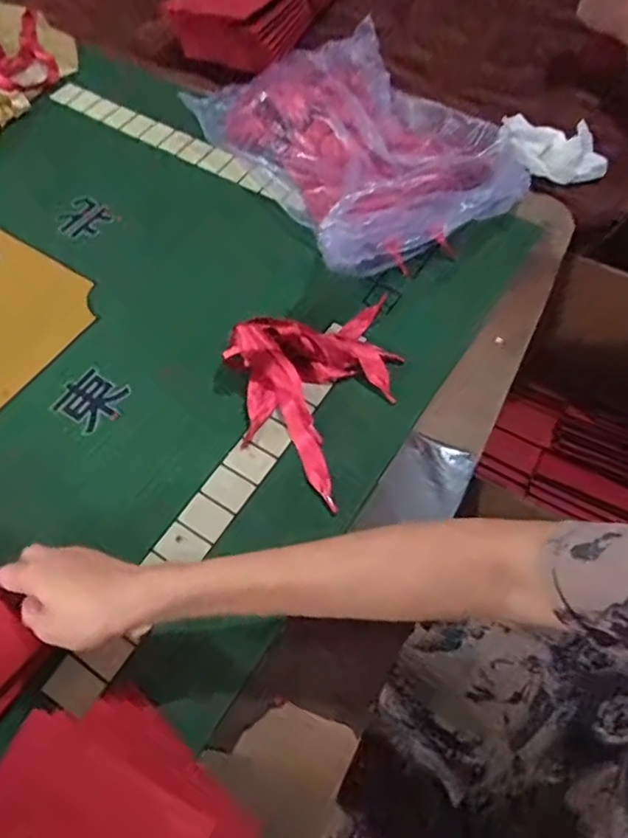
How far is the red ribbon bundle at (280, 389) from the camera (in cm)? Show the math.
Opposite edges: (385, 295), (333, 513)
True size ≈ 20.1 cm
Size in the image = √((385 − 333)² + (513 − 295)²) = 224 px
Focal length ≈ 590 px
Depth = focal length × true size ÷ size in the image = 590 × 20.1 ÷ 224 = 52.9 cm
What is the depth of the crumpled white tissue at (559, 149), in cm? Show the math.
Opposite edges: (502, 119), (605, 173)
True size ≈ 13.4 cm
Size in the image = √((605 − 502)² + (173 − 119)²) = 116 px
Depth = focal length × true size ÷ size in the image = 590 × 13.4 ÷ 116 = 68.2 cm
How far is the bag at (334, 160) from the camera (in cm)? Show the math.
Opposite edges: (181, 94), (528, 190)
True size ≈ 40.4 cm
Size in the image = √((528 − 181)² + (190 − 94)²) = 360 px
Depth = focal length × true size ÷ size in the image = 590 × 40.4 ÷ 360 = 66.2 cm
